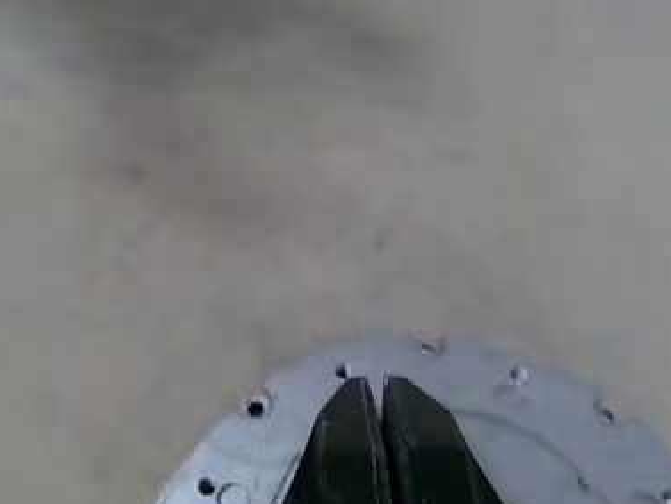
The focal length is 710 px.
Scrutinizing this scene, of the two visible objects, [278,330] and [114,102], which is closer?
[278,330]

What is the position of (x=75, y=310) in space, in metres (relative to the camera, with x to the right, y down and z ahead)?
(-0.059, 0.013, 0.157)

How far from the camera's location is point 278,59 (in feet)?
0.723

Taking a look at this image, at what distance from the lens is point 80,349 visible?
151 mm

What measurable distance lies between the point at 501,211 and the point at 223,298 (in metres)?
0.075

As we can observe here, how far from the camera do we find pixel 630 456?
0.346ft

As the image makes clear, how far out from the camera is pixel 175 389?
14.4cm

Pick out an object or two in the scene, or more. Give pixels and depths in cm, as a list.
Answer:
- lid (559, 478): 10.1 cm

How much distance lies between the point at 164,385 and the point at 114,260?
0.123ft

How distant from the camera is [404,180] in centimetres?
18.9

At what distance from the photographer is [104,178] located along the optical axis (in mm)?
183

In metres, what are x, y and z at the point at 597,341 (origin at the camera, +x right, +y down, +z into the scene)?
(0.058, 0.020, 0.158)

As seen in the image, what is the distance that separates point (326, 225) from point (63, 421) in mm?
77

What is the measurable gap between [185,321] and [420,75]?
0.110 metres

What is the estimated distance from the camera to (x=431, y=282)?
16.7 cm

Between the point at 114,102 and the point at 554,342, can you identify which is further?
the point at 114,102

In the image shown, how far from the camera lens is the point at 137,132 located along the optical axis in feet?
0.641
